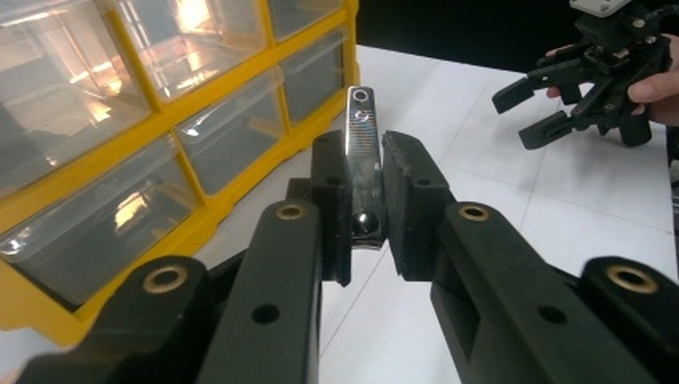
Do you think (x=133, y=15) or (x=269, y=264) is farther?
(x=133, y=15)

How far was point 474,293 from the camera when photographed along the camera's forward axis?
64 mm

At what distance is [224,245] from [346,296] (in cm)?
11.8

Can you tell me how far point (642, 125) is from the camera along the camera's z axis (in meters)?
0.347

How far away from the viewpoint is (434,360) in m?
0.227

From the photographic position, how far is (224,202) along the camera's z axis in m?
0.315

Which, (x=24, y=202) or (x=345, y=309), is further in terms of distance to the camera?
(x=345, y=309)

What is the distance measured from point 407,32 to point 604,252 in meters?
0.848

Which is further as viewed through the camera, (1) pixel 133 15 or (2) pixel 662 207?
(2) pixel 662 207

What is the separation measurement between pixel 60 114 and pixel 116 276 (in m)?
0.124

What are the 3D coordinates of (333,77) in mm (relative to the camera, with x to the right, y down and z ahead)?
(-7, -141, 427)

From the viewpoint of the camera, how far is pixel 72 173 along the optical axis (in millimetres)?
204

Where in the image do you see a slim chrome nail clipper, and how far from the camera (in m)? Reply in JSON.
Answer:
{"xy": [364, 152], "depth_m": 0.121}

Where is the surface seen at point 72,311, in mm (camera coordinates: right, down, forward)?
(-182, 81, 235)

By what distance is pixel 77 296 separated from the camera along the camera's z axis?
0.235 meters

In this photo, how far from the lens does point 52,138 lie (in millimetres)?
192

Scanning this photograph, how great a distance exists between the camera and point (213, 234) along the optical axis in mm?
312

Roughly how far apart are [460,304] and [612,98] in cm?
31.9
